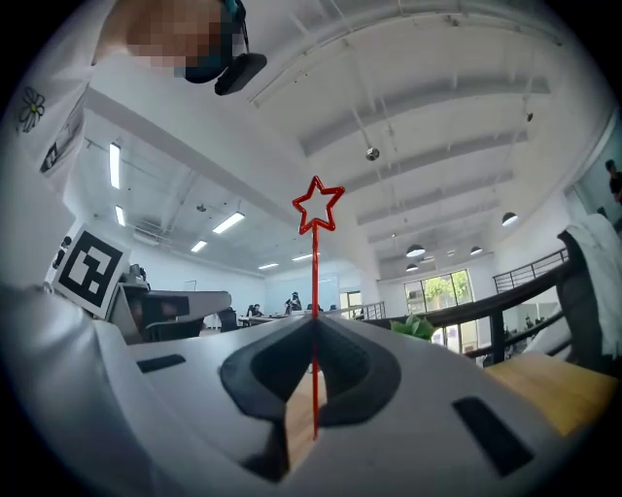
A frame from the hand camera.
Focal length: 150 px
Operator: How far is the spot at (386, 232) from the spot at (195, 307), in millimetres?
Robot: 5818 mm
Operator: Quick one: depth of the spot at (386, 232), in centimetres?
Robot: 516.6 cm
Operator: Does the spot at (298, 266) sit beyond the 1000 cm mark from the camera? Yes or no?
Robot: no
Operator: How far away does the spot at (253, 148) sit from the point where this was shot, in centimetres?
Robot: 135.3 cm
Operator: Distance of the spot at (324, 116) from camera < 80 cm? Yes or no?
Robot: no
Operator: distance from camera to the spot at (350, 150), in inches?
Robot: 97.6 in
